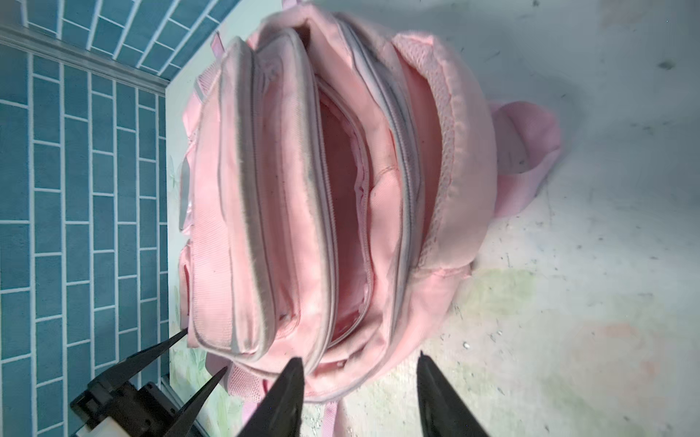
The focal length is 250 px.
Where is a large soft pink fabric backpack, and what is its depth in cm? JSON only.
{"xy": [329, 248], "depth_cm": 14.3}
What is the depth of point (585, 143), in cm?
14.1
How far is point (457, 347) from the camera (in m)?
0.185
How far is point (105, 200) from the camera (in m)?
0.586
